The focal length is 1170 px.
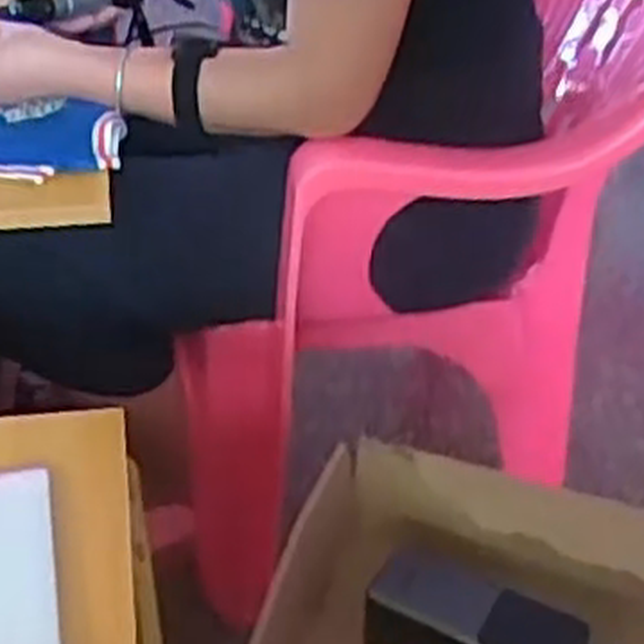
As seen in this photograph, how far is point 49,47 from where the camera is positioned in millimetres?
927

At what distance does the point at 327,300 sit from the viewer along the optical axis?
1059 mm

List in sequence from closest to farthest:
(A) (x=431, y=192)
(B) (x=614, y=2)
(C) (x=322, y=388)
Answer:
(A) (x=431, y=192) < (B) (x=614, y=2) < (C) (x=322, y=388)

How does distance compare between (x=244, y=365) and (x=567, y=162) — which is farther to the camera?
(x=244, y=365)

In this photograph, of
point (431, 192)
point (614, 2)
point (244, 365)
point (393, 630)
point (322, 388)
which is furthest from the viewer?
point (322, 388)

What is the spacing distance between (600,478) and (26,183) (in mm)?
816

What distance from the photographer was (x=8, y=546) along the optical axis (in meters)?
0.574

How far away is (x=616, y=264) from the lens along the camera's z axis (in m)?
1.818

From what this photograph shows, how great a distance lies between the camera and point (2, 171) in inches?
35.62

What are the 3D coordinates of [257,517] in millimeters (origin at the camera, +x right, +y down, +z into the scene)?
(-63, 188, 1146)

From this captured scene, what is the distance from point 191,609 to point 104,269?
0.365 meters

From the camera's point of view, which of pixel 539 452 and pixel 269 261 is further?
pixel 539 452

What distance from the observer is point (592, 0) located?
4.066 feet

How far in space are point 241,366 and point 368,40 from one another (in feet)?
1.051

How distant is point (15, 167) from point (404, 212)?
336 millimetres

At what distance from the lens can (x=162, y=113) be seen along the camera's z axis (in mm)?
972

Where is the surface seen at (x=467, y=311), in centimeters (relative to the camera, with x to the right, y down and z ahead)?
(14.0, -1.1, 114.7)

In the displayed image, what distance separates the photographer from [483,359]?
47.29 inches

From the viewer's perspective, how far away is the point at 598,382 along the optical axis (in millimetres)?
1531

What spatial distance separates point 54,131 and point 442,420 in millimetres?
666

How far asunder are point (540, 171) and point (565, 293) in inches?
9.72

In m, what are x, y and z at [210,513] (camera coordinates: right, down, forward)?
(-0.107, 0.184, 1.136)
